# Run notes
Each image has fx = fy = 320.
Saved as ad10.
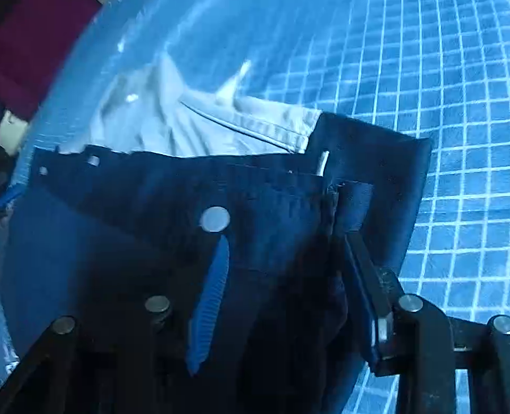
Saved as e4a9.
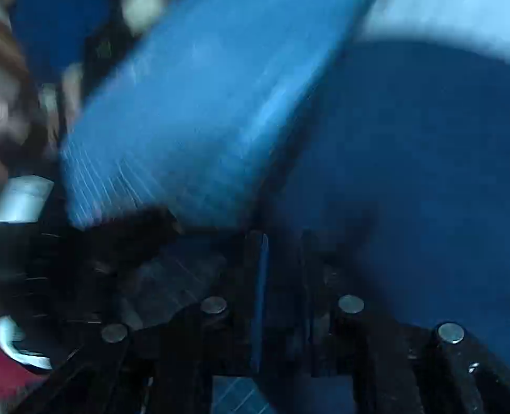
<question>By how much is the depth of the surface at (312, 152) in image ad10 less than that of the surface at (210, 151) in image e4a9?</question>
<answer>0.10m</answer>
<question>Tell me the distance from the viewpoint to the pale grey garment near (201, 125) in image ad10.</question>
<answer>~0.23m</answer>
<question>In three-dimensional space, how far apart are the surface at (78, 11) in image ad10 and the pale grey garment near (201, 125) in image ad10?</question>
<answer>~1.21m</answer>
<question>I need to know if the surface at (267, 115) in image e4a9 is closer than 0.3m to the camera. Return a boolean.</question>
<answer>true</answer>
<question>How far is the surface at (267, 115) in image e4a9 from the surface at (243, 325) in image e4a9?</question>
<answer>~0.18m</answer>
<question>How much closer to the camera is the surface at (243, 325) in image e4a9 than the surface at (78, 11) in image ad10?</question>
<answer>0.88m</answer>
